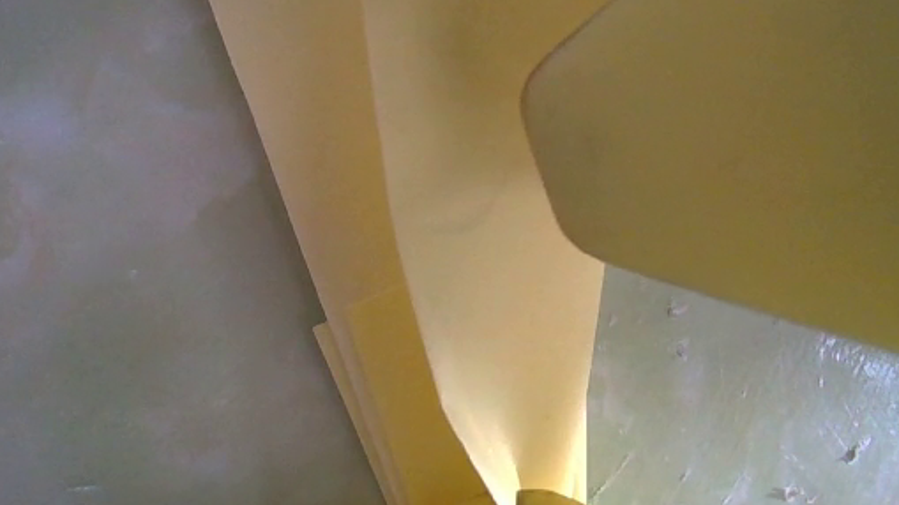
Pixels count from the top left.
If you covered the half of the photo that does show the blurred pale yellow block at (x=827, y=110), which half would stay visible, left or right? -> left
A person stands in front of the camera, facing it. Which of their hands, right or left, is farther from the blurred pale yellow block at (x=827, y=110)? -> right
